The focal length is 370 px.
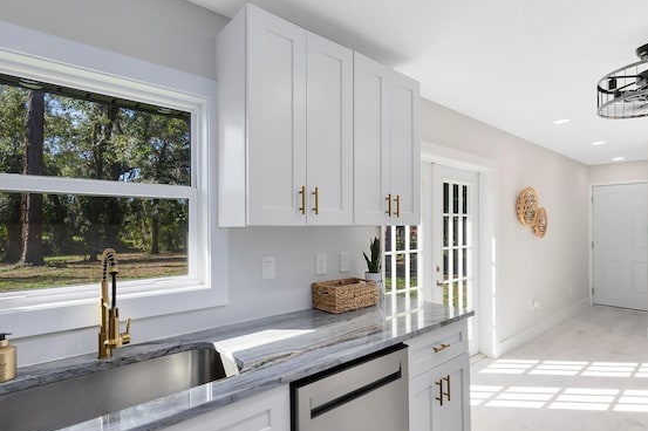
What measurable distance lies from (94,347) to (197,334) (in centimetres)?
40

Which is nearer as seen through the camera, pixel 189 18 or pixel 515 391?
pixel 189 18

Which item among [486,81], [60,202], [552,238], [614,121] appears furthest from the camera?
[552,238]

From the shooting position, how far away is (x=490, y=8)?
5.92 ft

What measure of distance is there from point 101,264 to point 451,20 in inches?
77.6

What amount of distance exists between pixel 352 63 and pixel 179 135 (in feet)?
3.02

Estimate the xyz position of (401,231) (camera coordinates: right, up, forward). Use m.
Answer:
(0.63, -0.13, 3.09)

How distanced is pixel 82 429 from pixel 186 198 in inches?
41.3

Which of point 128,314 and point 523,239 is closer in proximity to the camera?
point 128,314

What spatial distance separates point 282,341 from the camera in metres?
1.53

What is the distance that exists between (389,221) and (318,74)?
2.84 ft

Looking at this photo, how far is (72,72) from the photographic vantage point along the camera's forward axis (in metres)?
1.42

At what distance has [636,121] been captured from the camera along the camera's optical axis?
3716 millimetres

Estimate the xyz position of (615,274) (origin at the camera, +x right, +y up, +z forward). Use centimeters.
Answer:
(458, -94, 603)

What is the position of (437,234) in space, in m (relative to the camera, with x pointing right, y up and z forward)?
(1.03, -0.18, 3.43)

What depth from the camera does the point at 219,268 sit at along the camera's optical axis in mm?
1737

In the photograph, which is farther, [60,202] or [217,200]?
[217,200]

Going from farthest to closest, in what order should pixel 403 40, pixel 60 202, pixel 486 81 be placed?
1. pixel 486 81
2. pixel 403 40
3. pixel 60 202

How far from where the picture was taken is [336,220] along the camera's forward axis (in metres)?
1.82

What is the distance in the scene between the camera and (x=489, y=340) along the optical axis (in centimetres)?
383

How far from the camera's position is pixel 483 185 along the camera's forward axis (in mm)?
3876

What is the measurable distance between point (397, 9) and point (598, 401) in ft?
10.4

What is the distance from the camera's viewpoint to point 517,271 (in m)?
4.19
